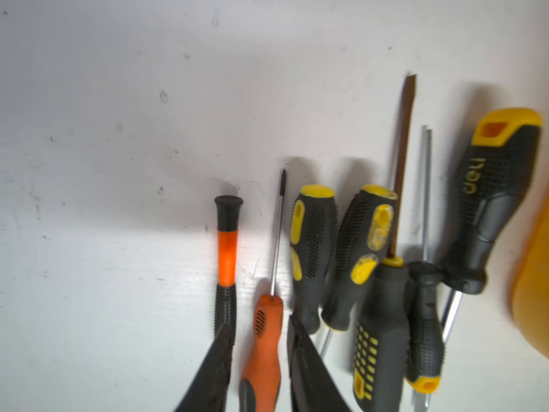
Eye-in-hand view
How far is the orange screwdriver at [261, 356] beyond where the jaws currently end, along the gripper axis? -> 0.8 inches from the fingertips.
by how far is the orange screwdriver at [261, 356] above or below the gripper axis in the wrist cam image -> Estimate: 2.0 inches down.
